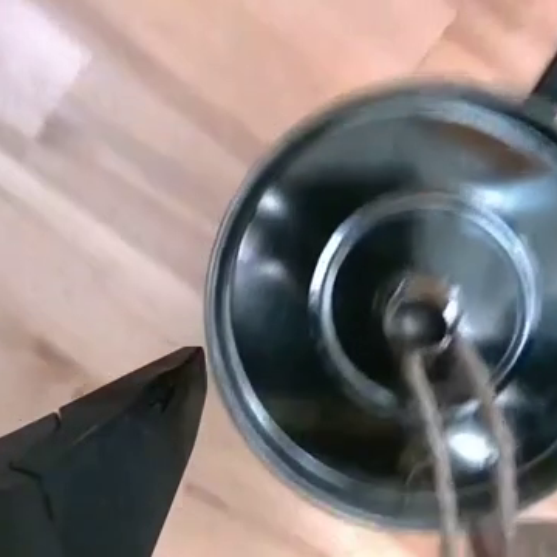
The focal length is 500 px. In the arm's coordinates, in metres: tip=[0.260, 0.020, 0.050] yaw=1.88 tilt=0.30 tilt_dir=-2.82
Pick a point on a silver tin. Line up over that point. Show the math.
Silver tin: at (423, 294)
Going straight down, the gripper lands at: (401, 364)
Offset right in the picture ≈ 0.003 m
Offset up in the picture ≈ 0.017 m
Picture right, in the arm's axes = (cos(yaw), sin(yaw)) = (cos(1.88), sin(1.88)) = (-0.304, 0.953)
Picture up, in the arm's axes = (-sin(yaw), cos(yaw)) = (-0.953, -0.304)
Move = offset right × picture right + offset up × picture up = 0.003 × (-0.304, 0.953) + 0.017 × (-0.953, -0.304) = (-0.017, -0.002) m
New position = tip + move = (0.260, 0.020) + (-0.017, -0.002) = (0.243, 0.018) m
Distance to move = √((-0.017)² + (-0.002)²) = 0.017 m
Lined up to begin with (within 0.02 m)? 0.017 < 0.02, so yes
